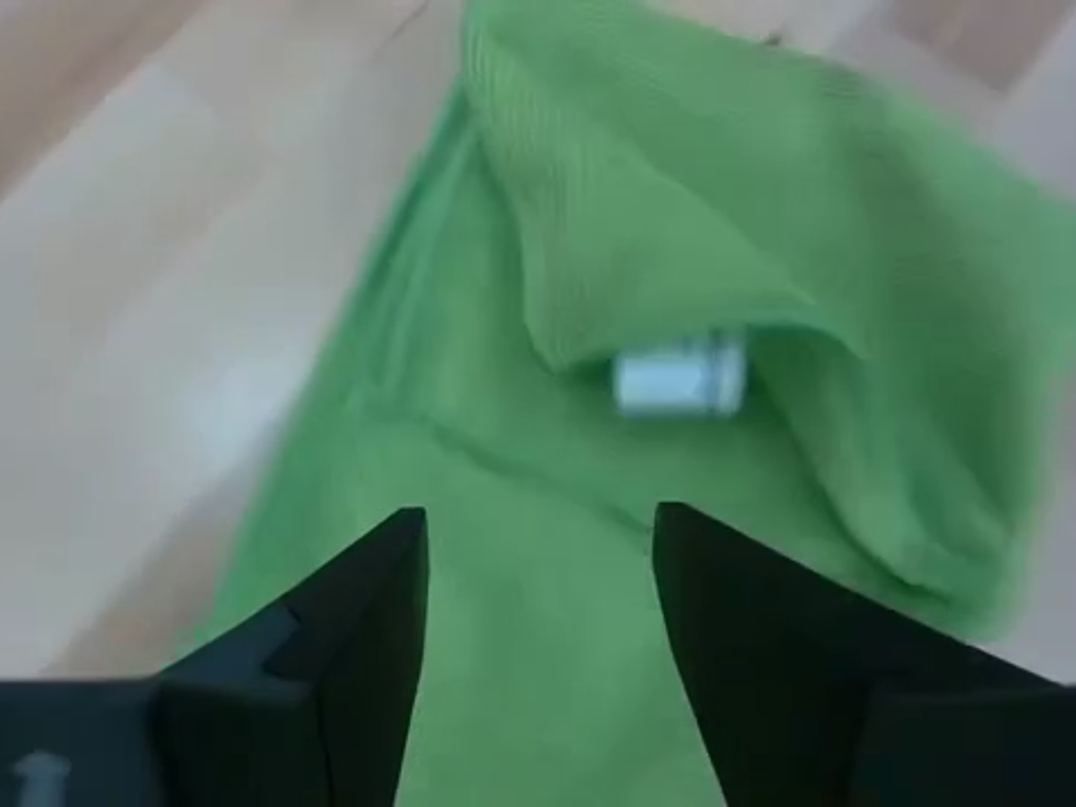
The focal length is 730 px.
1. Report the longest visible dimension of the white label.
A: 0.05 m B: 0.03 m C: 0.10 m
B
